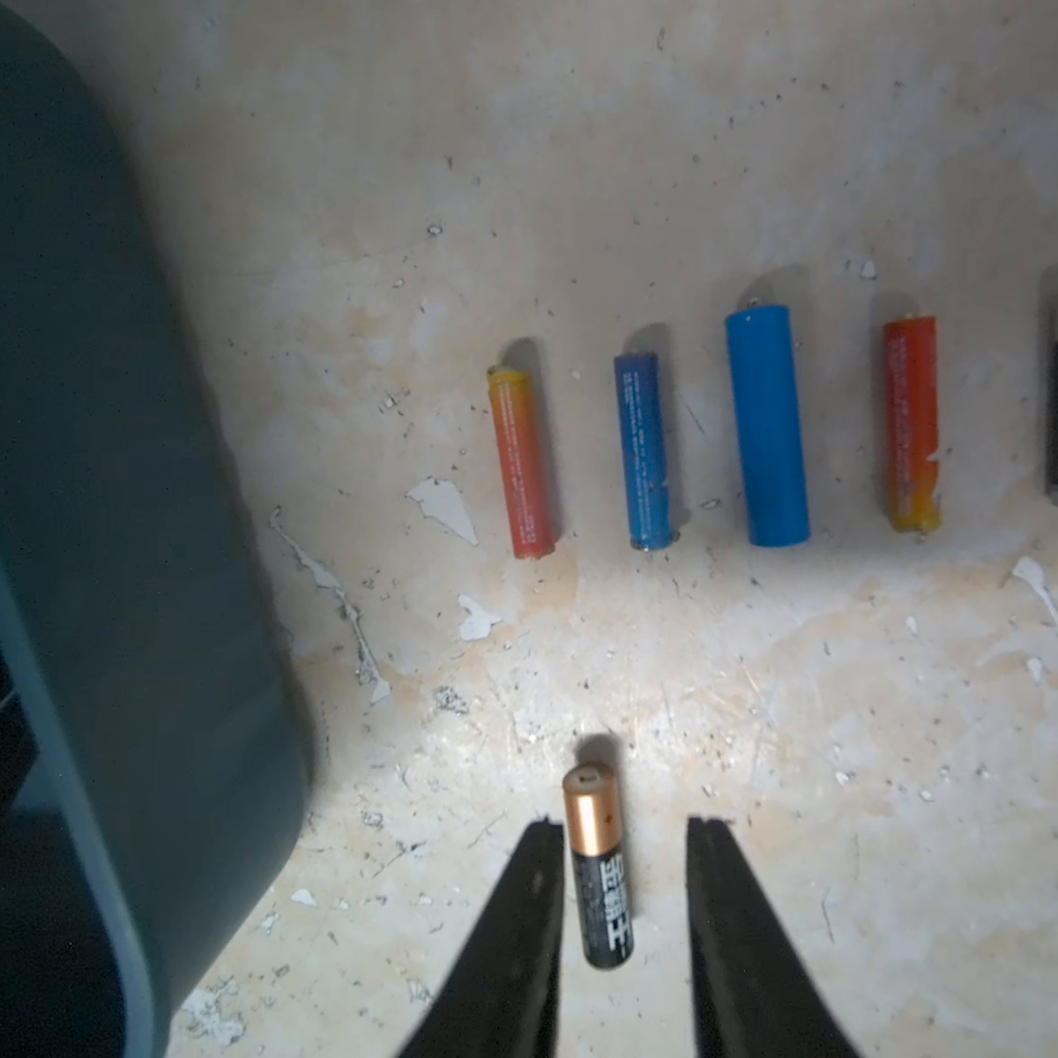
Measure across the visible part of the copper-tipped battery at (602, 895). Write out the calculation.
True size ~ 5.0 cm
Edges: (588, 763), (611, 967)
Size in pixels = sqrt((611 - 588)**2 + (967 - 763)**2) = 205 px
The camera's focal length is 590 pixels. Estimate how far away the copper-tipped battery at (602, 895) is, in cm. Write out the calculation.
Distance = focal length * true size / size in pixels = 590 * 5.0 / 205 = 14.4 cm
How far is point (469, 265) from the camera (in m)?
0.14
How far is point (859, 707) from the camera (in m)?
0.15
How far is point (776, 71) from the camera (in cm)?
12.7
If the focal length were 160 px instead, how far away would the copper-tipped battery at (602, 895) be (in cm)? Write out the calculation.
Distance = focal length * true size / size in pixels = 160 * 5.0 / 205 = 3.9 cm
